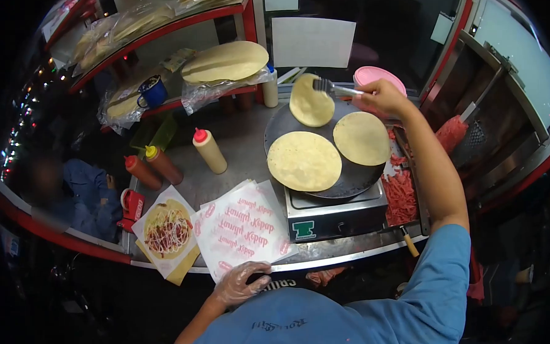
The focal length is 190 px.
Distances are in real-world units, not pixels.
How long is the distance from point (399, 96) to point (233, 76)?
377 millimetres

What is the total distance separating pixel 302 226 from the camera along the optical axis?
0.461m

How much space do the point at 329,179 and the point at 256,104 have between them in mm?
507

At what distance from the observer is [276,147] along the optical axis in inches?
19.04

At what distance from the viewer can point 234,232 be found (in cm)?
54.4

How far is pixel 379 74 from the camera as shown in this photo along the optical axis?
596 mm

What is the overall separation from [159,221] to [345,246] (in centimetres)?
62.1

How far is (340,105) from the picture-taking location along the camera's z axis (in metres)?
0.542

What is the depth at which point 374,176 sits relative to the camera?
0.426m

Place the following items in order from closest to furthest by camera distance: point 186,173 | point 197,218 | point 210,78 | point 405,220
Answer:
1. point 210,78
2. point 405,220
3. point 197,218
4. point 186,173

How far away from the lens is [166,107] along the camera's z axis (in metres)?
0.467

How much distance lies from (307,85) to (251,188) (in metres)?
0.357

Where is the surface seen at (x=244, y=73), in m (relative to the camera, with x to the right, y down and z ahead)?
(-0.077, -0.239, 0.412)

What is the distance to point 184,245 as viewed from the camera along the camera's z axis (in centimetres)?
52.8

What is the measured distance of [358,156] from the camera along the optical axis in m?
0.461

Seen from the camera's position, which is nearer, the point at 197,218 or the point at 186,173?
the point at 197,218

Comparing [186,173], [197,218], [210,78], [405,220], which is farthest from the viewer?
[186,173]

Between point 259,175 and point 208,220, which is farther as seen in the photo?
point 259,175

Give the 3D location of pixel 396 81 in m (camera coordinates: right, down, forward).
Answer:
(0.471, -0.363, 0.570)

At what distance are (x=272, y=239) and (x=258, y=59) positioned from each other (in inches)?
19.87

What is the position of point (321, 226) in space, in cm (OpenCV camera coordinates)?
(11.8, 13.9, 46.4)

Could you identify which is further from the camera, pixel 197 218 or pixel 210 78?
pixel 197 218

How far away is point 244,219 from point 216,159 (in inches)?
8.00
